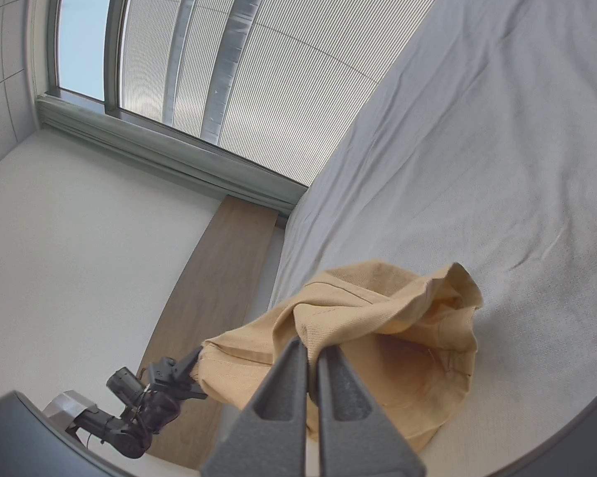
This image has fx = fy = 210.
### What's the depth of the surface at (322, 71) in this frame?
That's 91.5 centimeters.

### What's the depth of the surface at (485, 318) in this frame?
That's 16.4 centimeters.

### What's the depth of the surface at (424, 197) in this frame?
That's 31.3 centimeters.

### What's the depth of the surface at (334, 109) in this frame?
That's 105.1 centimeters.

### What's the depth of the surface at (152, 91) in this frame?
That's 108.4 centimeters.

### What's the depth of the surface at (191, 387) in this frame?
That's 31.1 centimeters.

